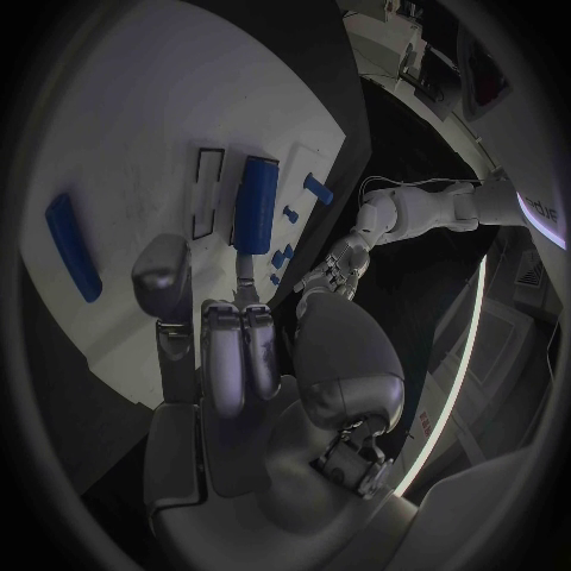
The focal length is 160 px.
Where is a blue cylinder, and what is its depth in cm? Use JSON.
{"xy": [256, 193], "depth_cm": 11.1}
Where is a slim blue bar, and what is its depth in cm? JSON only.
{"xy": [315, 187], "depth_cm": 20.2}
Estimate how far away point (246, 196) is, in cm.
11.2
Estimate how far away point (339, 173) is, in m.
0.328
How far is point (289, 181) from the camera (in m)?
0.180
